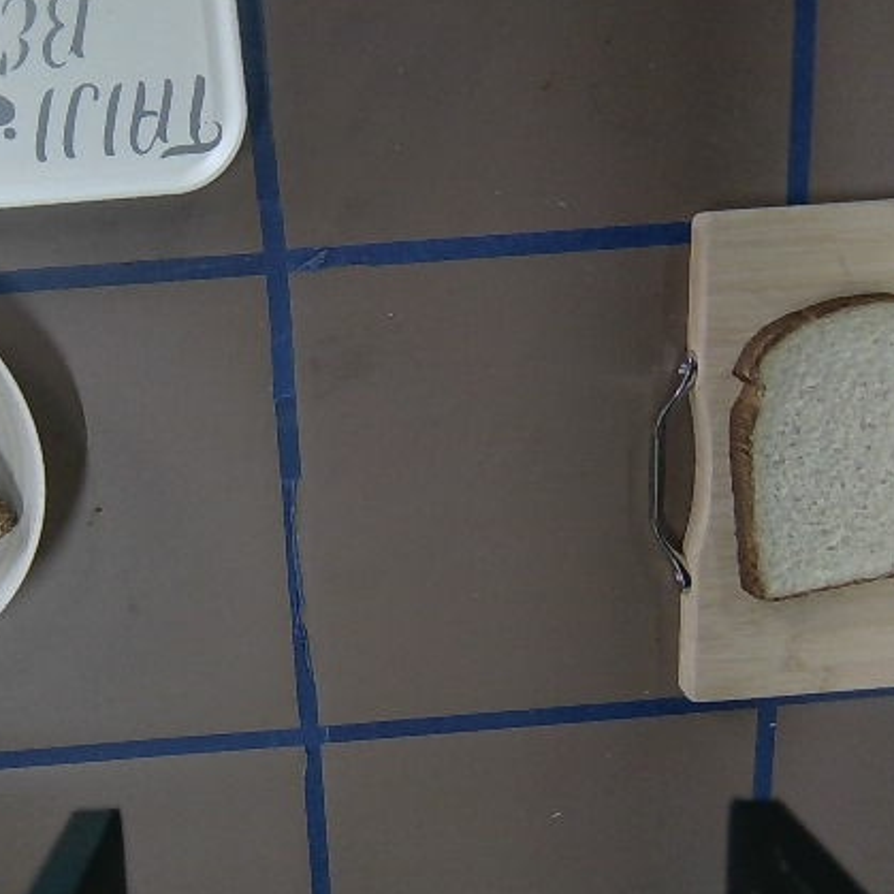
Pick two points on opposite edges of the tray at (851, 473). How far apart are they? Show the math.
Real size: about 23.8 cm
Opposite edges: (851, 203), (851, 688)
Apparent size = 688 - 203 = 485 px
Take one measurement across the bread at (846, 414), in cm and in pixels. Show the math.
Real size: about 13.5 cm
Opposite edges: (837, 299), (860, 582)
Apparent size = sqrt((860 - 837)^2 + (582 - 299)^2) = 284 px
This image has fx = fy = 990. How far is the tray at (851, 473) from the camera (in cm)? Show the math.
Distance from the camera = focal length * real size / apparent size = 990 * 23.8 / 485 = 48.6 cm
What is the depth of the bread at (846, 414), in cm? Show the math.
Distance from the camera = focal length * real size / apparent size = 990 * 13.5 / 284 = 47.1 cm
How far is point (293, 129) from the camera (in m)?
0.432
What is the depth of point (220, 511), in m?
0.477
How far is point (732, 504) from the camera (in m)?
0.470
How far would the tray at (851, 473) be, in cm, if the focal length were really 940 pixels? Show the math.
Distance from the camera = focal length * real size / apparent size = 940 * 23.8 / 485 = 46.1 cm
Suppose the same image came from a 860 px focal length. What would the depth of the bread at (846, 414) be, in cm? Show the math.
Distance from the camera = focal length * real size / apparent size = 860 * 13.5 / 284 = 40.9 cm
